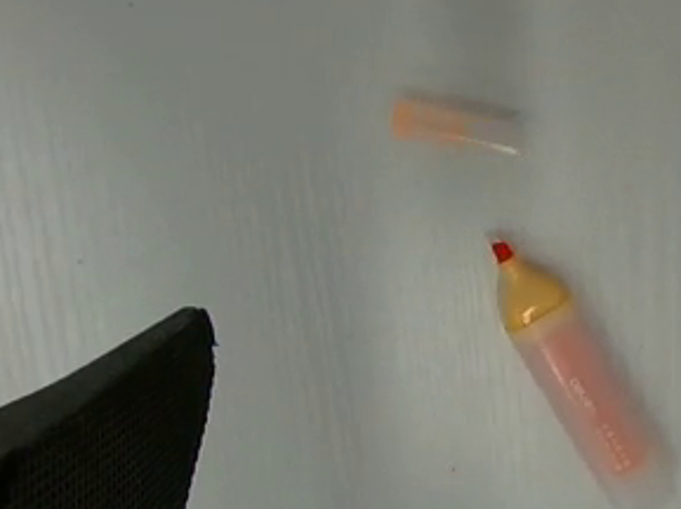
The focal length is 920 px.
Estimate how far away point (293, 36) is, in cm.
26.9
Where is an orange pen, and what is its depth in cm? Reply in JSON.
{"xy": [573, 375], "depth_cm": 29.7}
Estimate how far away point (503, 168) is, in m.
0.285
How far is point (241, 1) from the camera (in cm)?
26.5
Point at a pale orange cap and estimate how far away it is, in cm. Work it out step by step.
Pixel: (453, 121)
Edges: (391, 112), (524, 131)
Size in the image = √((524 - 391)² + (131 - 112)²) = 134 px
True size ≈ 4.1 cm
Distance from the camera = focal length × true size / size in the image = 920 × 4.1 / 134 = 28.1 cm
